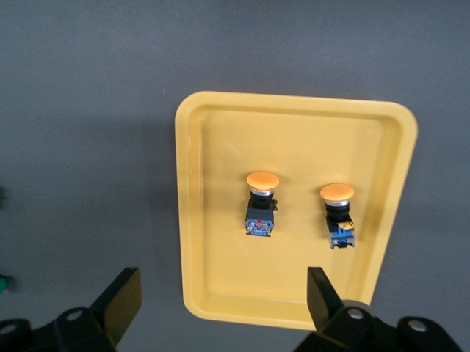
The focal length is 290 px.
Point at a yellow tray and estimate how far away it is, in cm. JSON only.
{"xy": [294, 138], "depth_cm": 34.5}
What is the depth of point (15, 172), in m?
0.403
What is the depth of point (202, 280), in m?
0.433
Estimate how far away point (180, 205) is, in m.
0.360
